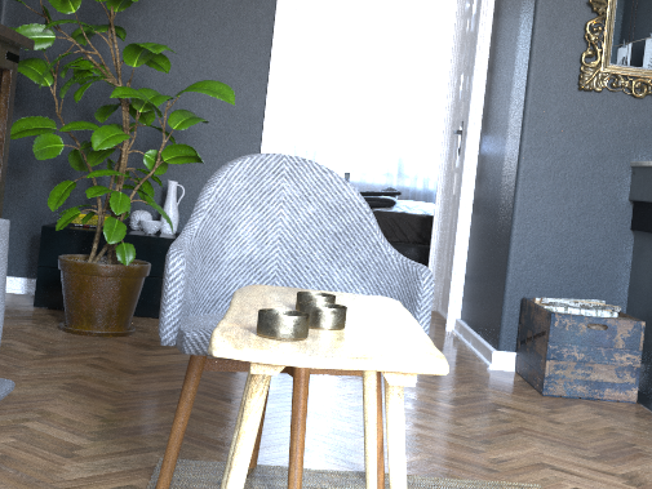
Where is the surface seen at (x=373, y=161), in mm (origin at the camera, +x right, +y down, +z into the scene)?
(444, -766, 10611)

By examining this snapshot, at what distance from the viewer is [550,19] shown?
4.91 m

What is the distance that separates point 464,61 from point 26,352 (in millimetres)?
3532

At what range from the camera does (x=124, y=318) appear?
4929 mm

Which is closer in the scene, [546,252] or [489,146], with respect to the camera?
[546,252]

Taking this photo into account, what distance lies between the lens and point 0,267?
8.67 ft

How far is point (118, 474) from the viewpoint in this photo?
2.85m

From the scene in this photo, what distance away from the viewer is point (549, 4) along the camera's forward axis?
4900 mm

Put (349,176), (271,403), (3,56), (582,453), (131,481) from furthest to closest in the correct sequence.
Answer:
(349,176)
(3,56)
(271,403)
(582,453)
(131,481)

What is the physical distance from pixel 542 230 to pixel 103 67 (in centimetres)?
203

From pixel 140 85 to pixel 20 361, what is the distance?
219 cm

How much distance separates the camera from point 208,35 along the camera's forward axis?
19.6 ft

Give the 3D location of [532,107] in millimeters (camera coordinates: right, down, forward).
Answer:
(902, -598, 4930)

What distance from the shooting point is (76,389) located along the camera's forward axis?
380 cm

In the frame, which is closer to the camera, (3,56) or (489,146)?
(3,56)

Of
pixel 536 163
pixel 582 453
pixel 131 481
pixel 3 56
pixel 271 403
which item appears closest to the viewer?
pixel 131 481

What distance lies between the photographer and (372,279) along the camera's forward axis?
291 centimetres

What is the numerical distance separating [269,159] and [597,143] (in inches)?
94.8

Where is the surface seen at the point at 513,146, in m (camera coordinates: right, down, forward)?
(0.84, -0.44, 5.10)

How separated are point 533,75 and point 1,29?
2184 millimetres

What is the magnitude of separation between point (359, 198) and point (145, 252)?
8.99ft

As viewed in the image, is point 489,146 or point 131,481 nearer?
point 131,481

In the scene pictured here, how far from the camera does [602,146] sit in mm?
4951
